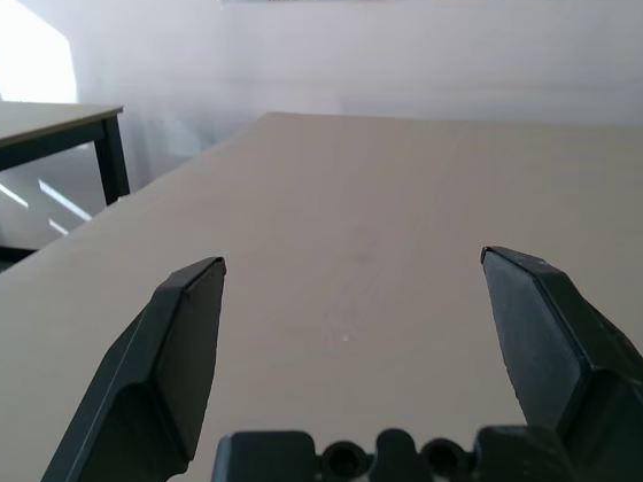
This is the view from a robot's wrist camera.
Between the spot at (x=115, y=442) and the spot at (x=187, y=296), the object deeper in the scene is the spot at (x=187, y=296).
The camera sees the spot at (x=416, y=467) at a depth of 60 mm.
The spot at (x=413, y=421) sits 222 mm from the camera.
